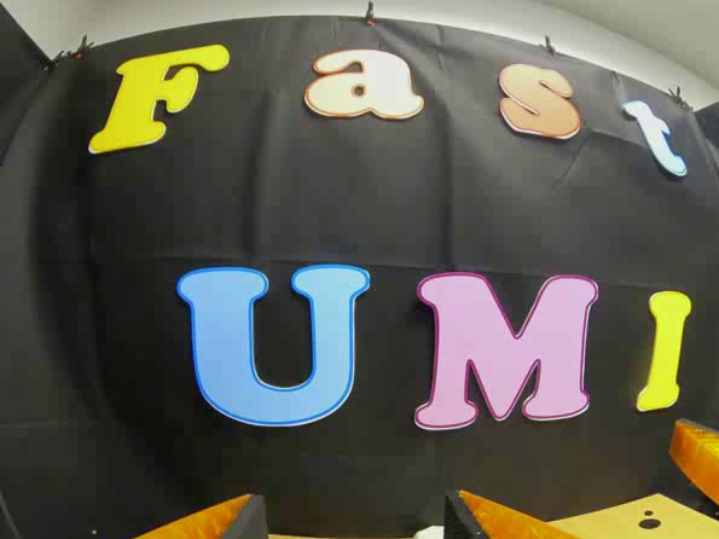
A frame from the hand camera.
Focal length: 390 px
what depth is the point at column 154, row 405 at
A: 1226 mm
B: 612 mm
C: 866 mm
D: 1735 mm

B

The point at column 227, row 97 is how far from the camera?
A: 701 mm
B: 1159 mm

A

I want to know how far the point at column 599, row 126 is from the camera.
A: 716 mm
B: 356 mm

A

